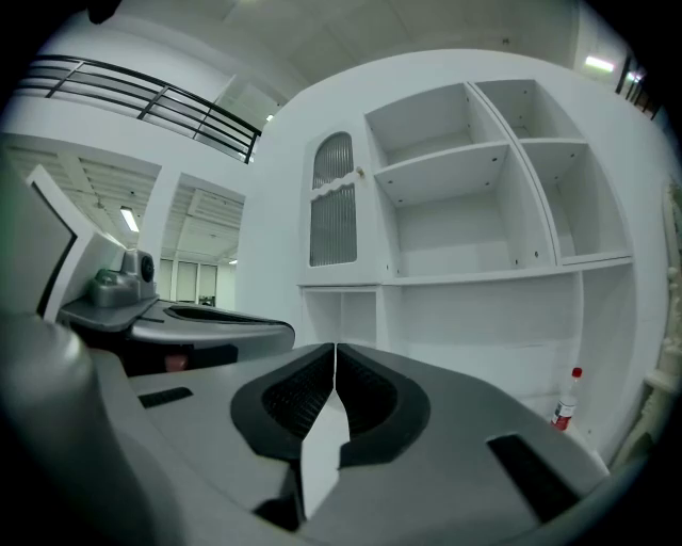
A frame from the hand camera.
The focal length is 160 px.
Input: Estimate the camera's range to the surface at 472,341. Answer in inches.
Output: about 16.5 inches
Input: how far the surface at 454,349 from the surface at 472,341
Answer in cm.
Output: about 6.6 centimetres
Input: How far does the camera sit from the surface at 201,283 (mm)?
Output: about 4886 millimetres
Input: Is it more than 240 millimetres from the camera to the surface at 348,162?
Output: yes
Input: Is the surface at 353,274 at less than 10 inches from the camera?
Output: no
